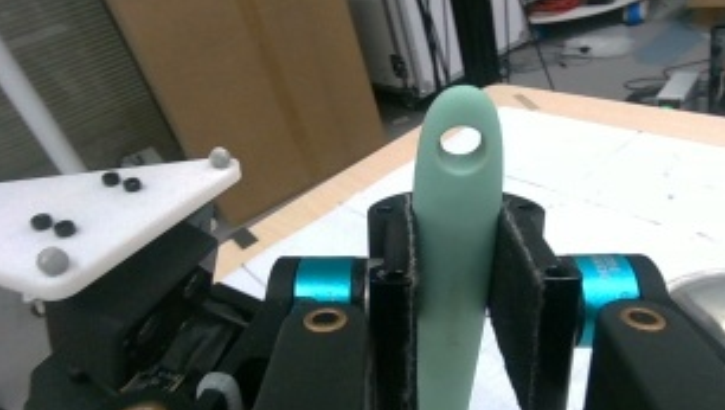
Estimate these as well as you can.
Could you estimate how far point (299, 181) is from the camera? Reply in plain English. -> Point (299, 181) is at a depth of 6.8 ft.
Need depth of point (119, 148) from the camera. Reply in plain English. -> The camera is separated from point (119, 148) by 7.8 ft.
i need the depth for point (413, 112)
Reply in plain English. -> The camera sees point (413, 112) at a depth of 7.7 ft.
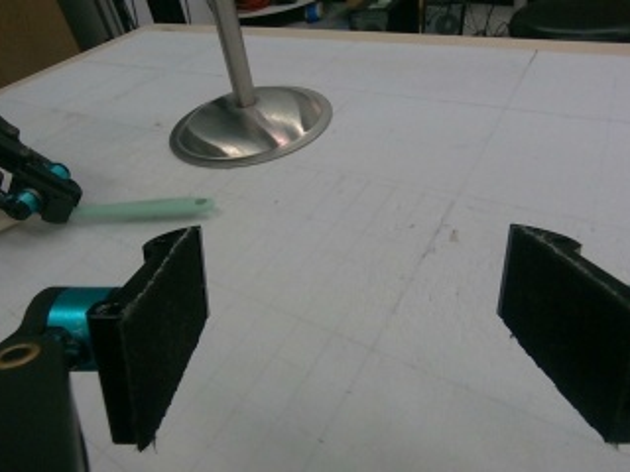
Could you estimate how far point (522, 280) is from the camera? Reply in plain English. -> Point (522, 280) is at a depth of 0.3 ft.
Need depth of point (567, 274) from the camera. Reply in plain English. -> The camera is separated from point (567, 274) by 0.3 ft.
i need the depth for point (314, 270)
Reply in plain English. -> The camera sees point (314, 270) at a depth of 0.8 ft.
